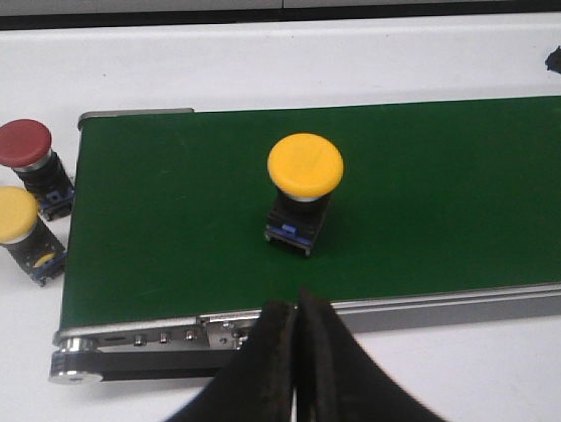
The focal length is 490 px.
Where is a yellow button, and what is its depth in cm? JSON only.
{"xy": [305, 161], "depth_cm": 24.8}
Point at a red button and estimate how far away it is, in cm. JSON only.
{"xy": [20, 143], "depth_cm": 32.4}
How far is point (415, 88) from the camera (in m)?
0.467
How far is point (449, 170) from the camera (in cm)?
34.1
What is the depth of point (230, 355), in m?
0.294
